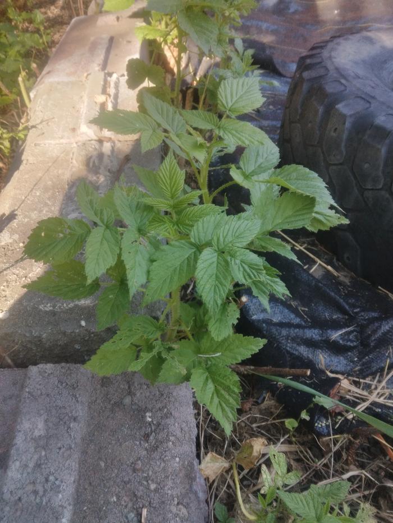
Which has the lower depth value, the green leaf at pixel (65, 282) or the green stem at pixel (178, 69)? -> The green leaf
How long is the green leaf at pixel (65, 282) at its longest point? Round it. -> 0.09 m
Planning a pinch grasp on the wooden stick at pixel (269, 370): how wide is it? Round it. -> 0.01 m
How far should the jaws open to grab the dead leaf at pixel (213, 466)? Round it. -> 0.03 m
The wooden stick at pixel (269, 370) is how far from the camera? Round it. -> 0.83 m
I'd like to know the distance between the wooden stick at pixel (269, 370) and the dead leaf at pixel (213, 466). Round it. -> 0.16 m
